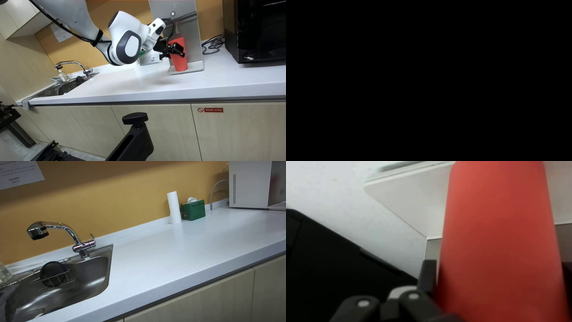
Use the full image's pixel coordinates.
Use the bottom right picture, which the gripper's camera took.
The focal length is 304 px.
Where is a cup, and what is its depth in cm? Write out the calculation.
Location: (499, 228)
Edge pixels: (439, 258), (556, 239)
Span in the image = sqrt((556 - 439)^2 + (258 - 239)^2) = 119 px
True span: about 6.3 cm
Depth = focal length * true span / span in the image = 304 * 6.3 / 119 = 16.1 cm
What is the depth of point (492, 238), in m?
0.148
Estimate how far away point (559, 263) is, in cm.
15.5
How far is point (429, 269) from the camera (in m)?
0.147
